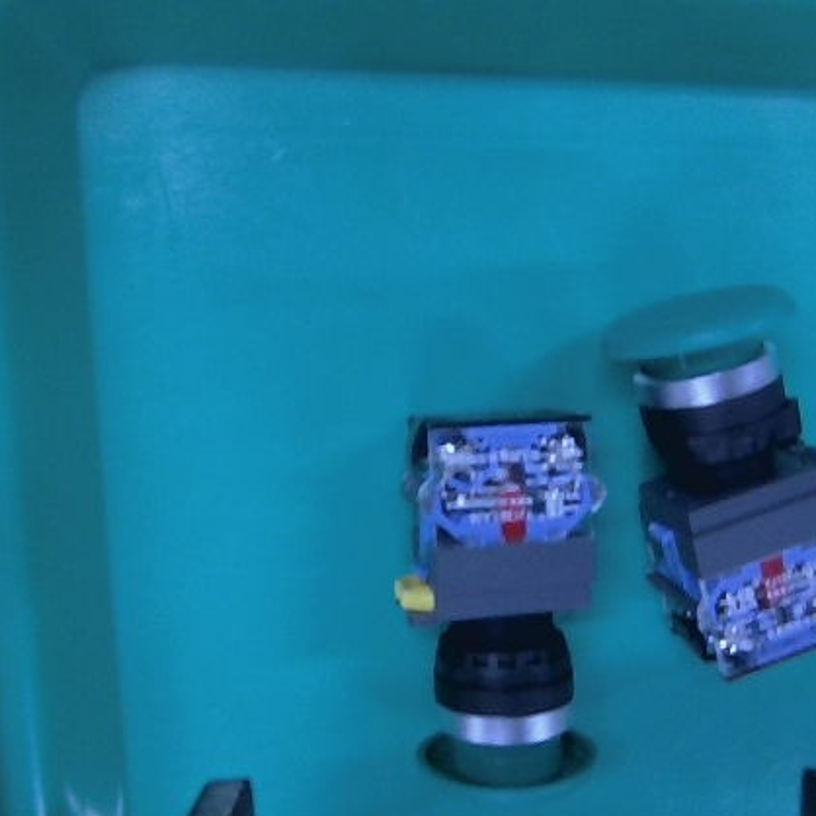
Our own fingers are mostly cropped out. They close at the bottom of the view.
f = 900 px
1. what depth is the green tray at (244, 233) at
About 18.3 centimeters.
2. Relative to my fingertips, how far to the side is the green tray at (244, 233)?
5.5 centimeters to the left.
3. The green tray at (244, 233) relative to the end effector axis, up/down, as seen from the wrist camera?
10.4 centimeters up.
